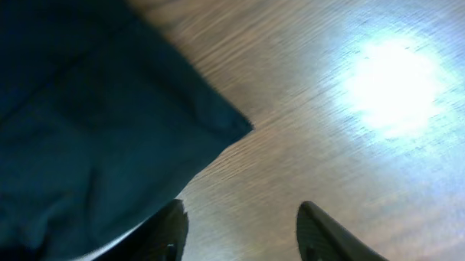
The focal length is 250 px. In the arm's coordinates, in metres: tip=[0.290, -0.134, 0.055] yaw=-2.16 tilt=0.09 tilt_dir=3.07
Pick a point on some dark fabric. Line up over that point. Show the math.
Dark fabric: at (116, 123)
Spot straight below the gripper: (237, 127)
Gap right in the image ≈ -0.072 m
Gap up in the image ≈ 0.004 m
Image right, in the arm's axes = (cos(yaw), sin(yaw)) = (cos(-2.16), sin(-2.16)) = (-0.556, -0.831)
Image up, in the arm's axes = (-sin(yaw), cos(yaw)) = (0.831, -0.556)
Move = gap right × image right + gap up × image up = -0.072 × (-0.556, -0.831) + 0.004 × (0.831, -0.556) = (0.043, 0.058) m
New position = tip + move = (0.290, -0.134) + (0.043, 0.058) = (0.333, -0.076) m
Distance to move = √(0.043² + 0.058²) = 0.072 m
Lined up already (within 0.02 m)? 0.072 ≥ 0.02, so no
